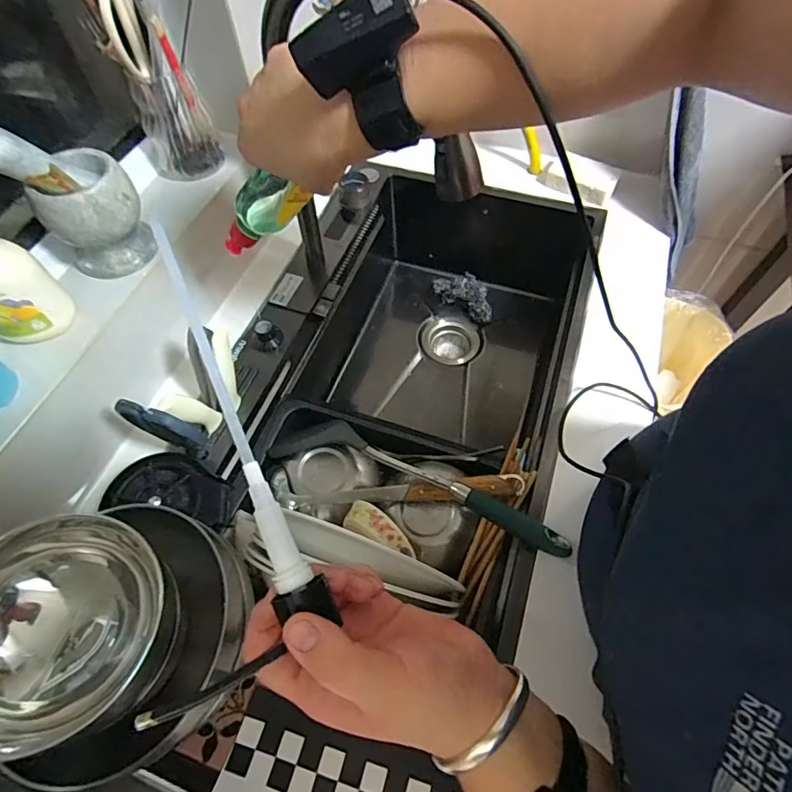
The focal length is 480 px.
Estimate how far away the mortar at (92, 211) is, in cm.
52.2
